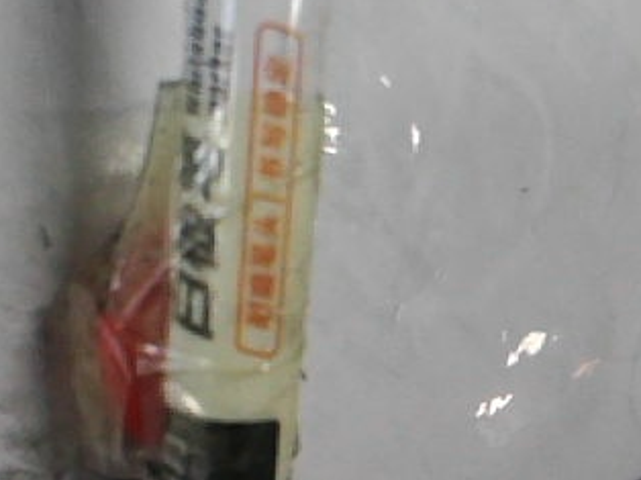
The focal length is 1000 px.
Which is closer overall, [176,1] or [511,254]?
[176,1]

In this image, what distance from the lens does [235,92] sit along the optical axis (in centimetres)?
9.7

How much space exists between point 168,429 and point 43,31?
0.165ft

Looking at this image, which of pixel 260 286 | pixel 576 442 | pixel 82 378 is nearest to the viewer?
pixel 260 286

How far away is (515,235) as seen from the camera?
19.5 centimetres

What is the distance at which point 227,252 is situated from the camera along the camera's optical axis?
99 millimetres

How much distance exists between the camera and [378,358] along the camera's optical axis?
6.57 inches

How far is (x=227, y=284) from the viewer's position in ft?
0.33

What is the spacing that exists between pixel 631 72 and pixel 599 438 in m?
0.08

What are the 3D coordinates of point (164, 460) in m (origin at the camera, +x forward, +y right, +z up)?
(0.102, -0.016, -0.023)

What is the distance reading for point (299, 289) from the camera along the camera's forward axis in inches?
4.05

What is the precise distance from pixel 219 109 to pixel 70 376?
0.04 meters

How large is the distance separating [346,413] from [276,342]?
6.3 centimetres

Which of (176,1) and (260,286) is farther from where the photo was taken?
(176,1)

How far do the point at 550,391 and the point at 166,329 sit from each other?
0.399 ft

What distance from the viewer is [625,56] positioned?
224 mm

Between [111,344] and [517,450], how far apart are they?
112mm

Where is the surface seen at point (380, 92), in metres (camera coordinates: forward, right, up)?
(0.165, 0.010, 0.024)

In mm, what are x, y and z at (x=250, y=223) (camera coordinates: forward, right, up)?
(99, -7, 2)

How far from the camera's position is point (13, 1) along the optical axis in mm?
115

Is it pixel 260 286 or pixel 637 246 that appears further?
pixel 637 246

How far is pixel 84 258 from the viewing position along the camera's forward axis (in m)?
0.12

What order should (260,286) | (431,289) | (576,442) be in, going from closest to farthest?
(260,286)
(431,289)
(576,442)
